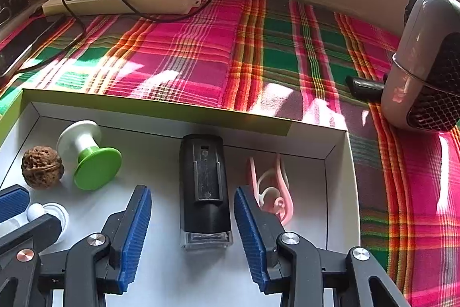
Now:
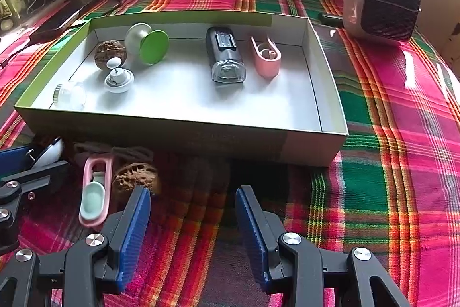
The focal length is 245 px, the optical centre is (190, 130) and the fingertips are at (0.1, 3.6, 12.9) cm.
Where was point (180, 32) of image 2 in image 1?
[144, 127]
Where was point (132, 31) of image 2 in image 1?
[69, 136]
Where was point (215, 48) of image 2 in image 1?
[189, 196]
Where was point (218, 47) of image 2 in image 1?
[195, 197]
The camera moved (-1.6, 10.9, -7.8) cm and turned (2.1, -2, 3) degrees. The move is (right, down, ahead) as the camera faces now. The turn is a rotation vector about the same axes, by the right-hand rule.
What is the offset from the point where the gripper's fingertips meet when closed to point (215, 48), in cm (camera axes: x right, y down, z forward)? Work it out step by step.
In image 1: (189, 196)
Lens distortion: small
Corrected for the turn = (189, 196) rotated by (-2.1, 2, -3) degrees = (201, 206)
Parallax in y = 206 - 48 = 158 px
Pixels from centre = 206 - 130 = 76 px
Depth = (focal length × move down - pixels from centre × move ahead) / parallax = (245 × 10.9 - 76 × (-7.8)) / 158 = (2670.5 - (-592.8)) / 158 = 3263.3 / 158 = 20.7 cm
Right of the camera ≈ 2.2 cm
Down from the camera ≈ -7.2 cm
From the fingertips = (right, down, depth) - fingertips = (2.2, -7.2, 20.7) - (0.1, 3.6, 12.9) = (2.1, -10.8, 7.8) cm
Between the fingers? no
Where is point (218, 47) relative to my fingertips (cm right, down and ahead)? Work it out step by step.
In image 1: (195, 197)
Lens distortion: small
Corrected for the turn = (195, 197) rotated by (-2.1, 2, -3) degrees = (207, 206)
Parallax in y = 206 - 47 = 159 px
Pixels from centre = 206 - 130 = 76 px
Depth = (focal length × move down - pixels from centre × move ahead) / parallax = (245 × 10.9 - 76 × (-7.8)) / 159 = (2670.5 - (-592.8)) / 159 = 3263.3 / 159 = 20.5 cm
Right of the camera ≈ 2.4 cm
Down from the camera ≈ -7.3 cm
From the fingertips = (right, down, depth) - fingertips = (2.4, -7.3, 20.5) - (0.1, 3.6, 12.9) = (2.3, -10.9, 7.6) cm
Between the fingers? no
